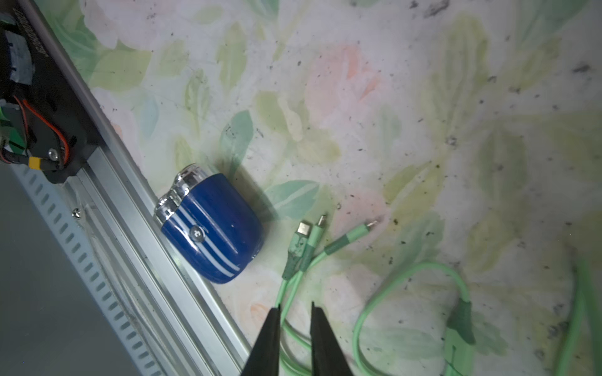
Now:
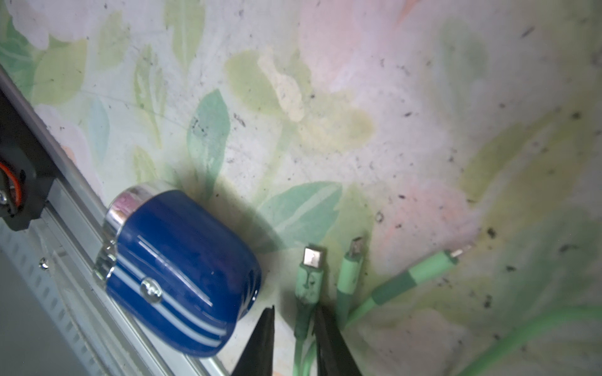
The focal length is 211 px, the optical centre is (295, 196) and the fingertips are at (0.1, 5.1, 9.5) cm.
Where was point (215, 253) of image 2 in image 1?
[239, 217]
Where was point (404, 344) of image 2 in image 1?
[344, 285]
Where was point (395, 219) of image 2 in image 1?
[347, 208]
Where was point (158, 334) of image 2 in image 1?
[194, 264]
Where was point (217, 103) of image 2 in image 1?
[246, 119]
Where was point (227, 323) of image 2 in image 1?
[241, 263]
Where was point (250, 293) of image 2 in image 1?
[256, 246]
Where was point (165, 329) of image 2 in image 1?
[201, 260]
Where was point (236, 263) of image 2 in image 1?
[250, 225]
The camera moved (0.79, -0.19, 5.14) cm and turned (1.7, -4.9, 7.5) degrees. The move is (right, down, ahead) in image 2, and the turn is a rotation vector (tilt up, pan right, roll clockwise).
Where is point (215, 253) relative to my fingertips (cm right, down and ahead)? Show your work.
Match in image 1: (239, 217)
Lens distortion: small
With the camera's turn undone = (239, 217) rotated by (-1.7, 4.9, -7.5) degrees = (261, 229)
Parallax in x = 261 − 215 = 46 px
Pixels from centre = 261 − 295 = -34 px
Depth = (focal length × move right − pixels from centre × move ahead) ÷ parallax = (211 × 0.79 − (-34) × 5.14) ÷ 46 = (166.69 − (-174.76)) ÷ 46 = 341.45 ÷ 46 = 7.4 cm
Right of the camera = (x − centre x) × depth ÷ focal length = (215 − 295) × 7.4 ÷ 211 = -2.8 cm
Down from the camera = (y − centre y) × depth ÷ focal length = (253 − 196) × 7.4 ÷ 211 = 2.0 cm
Offset = (right, down, depth) − fingertips = (-2.8, 2.0, 7.4) − (0.1, 5.1, 9.5) = (-2.9, -3.1, -2.1) cm
Between the fingers? no
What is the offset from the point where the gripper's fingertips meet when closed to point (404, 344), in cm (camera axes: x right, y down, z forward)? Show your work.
Match in image 1: (344, 285)
Lens distortion: small
With the camera's turn undone = (344, 285) rotated by (-1.7, 4.9, -7.5) degrees = (376, 286)
Parallax in y = 286 − 344 = -58 px
Pixels from centre = 286 − 196 = 90 px
Depth = (focal length × move down − pixels from centre × move ahead) ÷ parallax = (211 × (-0.19) − 90 × 5.14) ÷ (-58) = (-40.09 − 462.6) ÷ (-58) = -502.69 ÷ (-58) = 8.7 cm
Right of the camera ≈ 4.5 cm
Down from the camera ≈ 5.7 cm
Offset = (right, down, depth) − fingertips = (4.5, 5.7, 8.7) − (0.1, 5.1, 9.5) = (4.4, 0.6, -0.8) cm
Between the fingers? maybe
